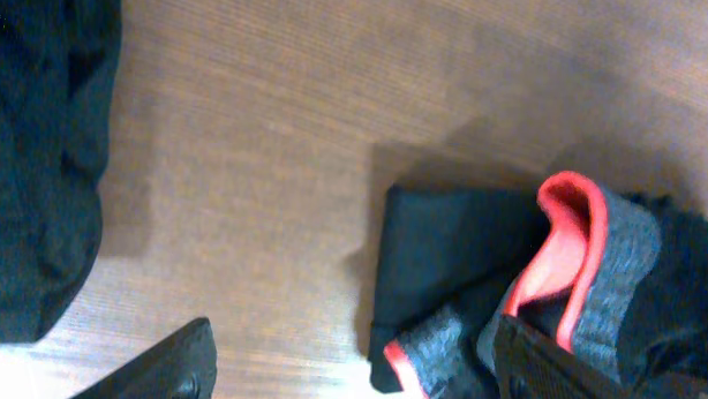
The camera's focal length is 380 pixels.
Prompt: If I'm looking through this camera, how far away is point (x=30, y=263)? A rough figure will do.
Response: From where the picture was taken, point (x=30, y=263) is about 167 mm away.

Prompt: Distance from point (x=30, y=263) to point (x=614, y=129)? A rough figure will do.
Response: Between point (x=614, y=129) and point (x=30, y=263), the distance is 351 mm.

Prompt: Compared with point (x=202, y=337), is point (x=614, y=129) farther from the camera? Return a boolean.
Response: true

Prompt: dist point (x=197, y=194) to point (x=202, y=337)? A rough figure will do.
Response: The segment joining point (x=197, y=194) and point (x=202, y=337) has a length of 145 mm.

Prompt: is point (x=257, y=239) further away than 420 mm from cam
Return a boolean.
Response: false

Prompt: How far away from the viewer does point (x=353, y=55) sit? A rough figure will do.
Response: In this image, the depth of point (x=353, y=55) is roughly 221 mm.

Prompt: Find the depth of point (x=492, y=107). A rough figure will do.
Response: The distance from the camera to point (x=492, y=107) comes out to 242 mm.

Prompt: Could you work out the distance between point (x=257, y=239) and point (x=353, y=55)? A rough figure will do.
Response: The real-world distance between point (x=257, y=239) and point (x=353, y=55) is approximately 124 mm.

